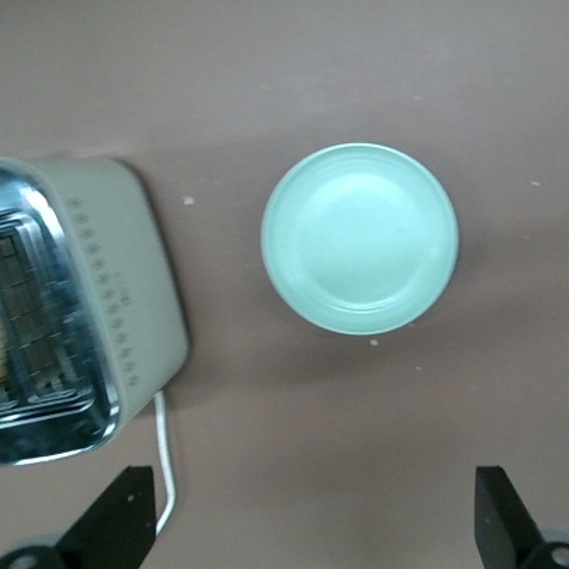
Tell the distance of the fingers tips to the mint-green plate at <361, 233>. I need it in inches. Use a full sentence.
Answer:
Distance from the claw tips to the mint-green plate at <361, 233> is estimated at 16.8 inches.
From where the fingers are now, what move reaches the toaster at <55, 236>? Give all three directions. I need it in inches. Use a full sentence.
Answer:
Measured from the fingertips in the gripper frame, the toaster at <55, 236> lies 8.6 inches to the left, 2.6 inches up and 10.3 inches forward.
